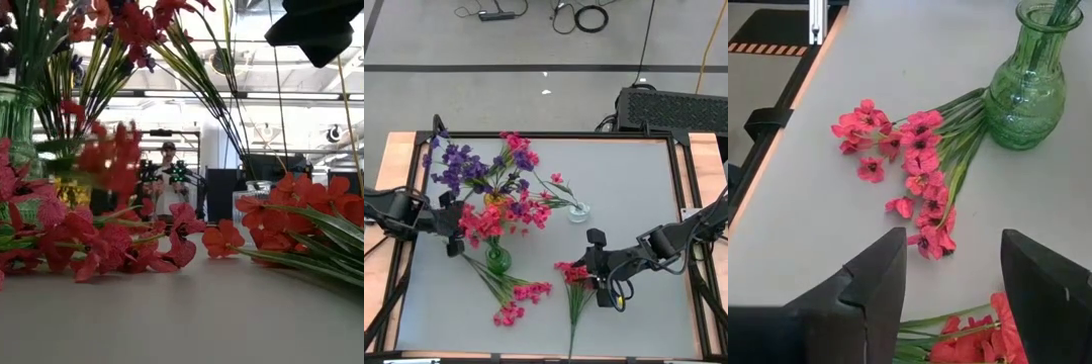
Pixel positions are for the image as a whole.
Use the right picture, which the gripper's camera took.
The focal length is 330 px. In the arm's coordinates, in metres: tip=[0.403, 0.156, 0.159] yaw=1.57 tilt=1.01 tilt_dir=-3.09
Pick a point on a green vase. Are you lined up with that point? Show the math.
Green vase: at (1031, 86)
Going straight down, the gripper lands at: (958, 332)
Offset right in the image ≈ 0.073 m
Offset up in the image ≈ 0.186 m
Image right, in the arm's axes = (cos(yaw), sin(yaw)) = (cos(1.57), sin(1.57)) = (0.001, 1.000)
Image up, in the arm's axes = (-sin(yaw), cos(yaw)) = (-1.000, 0.001)
Move = offset right × image right + offset up × image up = 0.073 × (0.001, 1.000) + 0.186 × (-1.000, 0.001) = (-0.186, 0.073) m
Target = tip + move = (0.403, 0.156) + (-0.186, 0.073) = (0.217, 0.229) m
Distance to move = √((-0.186)² + 0.073²) = 0.200 m
Lined up (within 0.02 m)? 0.200 ≥ 0.02, so no
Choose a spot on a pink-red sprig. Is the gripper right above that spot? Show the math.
Pink-red sprig: at (915, 173)
Going straight down, the gripper lands at: (958, 332)
Offset right in the image ≈ -0.030 m
Offset up in the image ≈ 0.131 m
Image right, in the arm's axes = (cos(yaw), sin(yaw)) = (cos(1.57), sin(1.57)) = (0.001, 1.000)
Image up, in the arm's axes = (-sin(yaw), cos(yaw)) = (-1.000, 0.001)
Move = offset right × image right + offset up × image up = -0.030 × (0.001, 1.000) + 0.131 × (-1.000, 0.001) = (-0.131, -0.030) m
Target = tip + move = (0.403, 0.156) + (-0.131, -0.030) = (0.272, 0.126) m
Distance to move = √((-0.131)² + (-0.030)²) = 0.134 m
Lined up (within 0.02 m)? 0.134 ≥ 0.02, so no
